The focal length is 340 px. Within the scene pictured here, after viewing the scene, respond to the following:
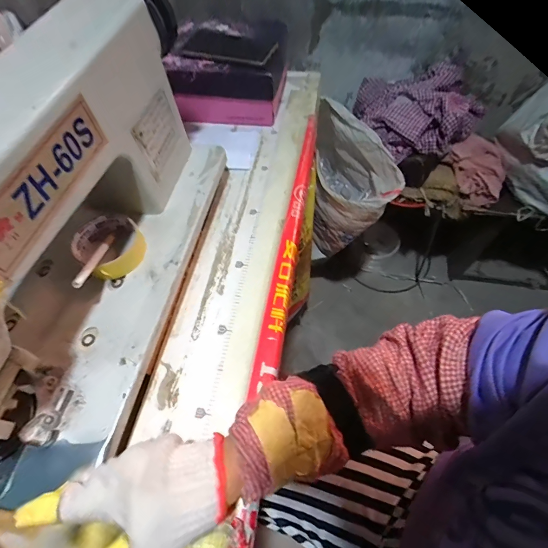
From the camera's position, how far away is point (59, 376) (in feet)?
1.16

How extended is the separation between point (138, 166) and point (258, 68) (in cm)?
30.4

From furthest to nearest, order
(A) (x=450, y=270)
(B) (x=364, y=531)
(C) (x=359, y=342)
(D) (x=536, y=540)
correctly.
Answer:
1. (A) (x=450, y=270)
2. (C) (x=359, y=342)
3. (B) (x=364, y=531)
4. (D) (x=536, y=540)

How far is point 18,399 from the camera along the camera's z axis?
0.34 m

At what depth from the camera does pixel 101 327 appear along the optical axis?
380 millimetres

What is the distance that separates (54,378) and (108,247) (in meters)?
0.16

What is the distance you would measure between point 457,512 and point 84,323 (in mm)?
391

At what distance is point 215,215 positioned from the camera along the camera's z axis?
538 millimetres

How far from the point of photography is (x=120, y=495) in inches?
9.10

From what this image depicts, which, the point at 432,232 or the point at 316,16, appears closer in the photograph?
the point at 316,16

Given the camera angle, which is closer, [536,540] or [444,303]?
[536,540]

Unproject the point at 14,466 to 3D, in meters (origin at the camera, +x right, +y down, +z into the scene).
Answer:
(-0.240, 0.178, 0.314)

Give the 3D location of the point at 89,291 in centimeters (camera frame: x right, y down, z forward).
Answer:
(-22.2, 2.2, 40.8)

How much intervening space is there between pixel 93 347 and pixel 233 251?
21.8 centimetres

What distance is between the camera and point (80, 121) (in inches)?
12.20

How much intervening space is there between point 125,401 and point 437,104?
95.2cm

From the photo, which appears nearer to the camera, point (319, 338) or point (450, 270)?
point (319, 338)

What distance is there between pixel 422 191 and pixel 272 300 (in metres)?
0.71

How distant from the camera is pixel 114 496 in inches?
9.11

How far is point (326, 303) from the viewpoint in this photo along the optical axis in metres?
1.21

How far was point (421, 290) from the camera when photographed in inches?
52.08

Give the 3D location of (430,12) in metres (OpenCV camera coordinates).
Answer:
(0.429, -0.716, 0.930)

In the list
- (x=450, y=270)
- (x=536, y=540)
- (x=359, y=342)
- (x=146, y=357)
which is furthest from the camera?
(x=450, y=270)
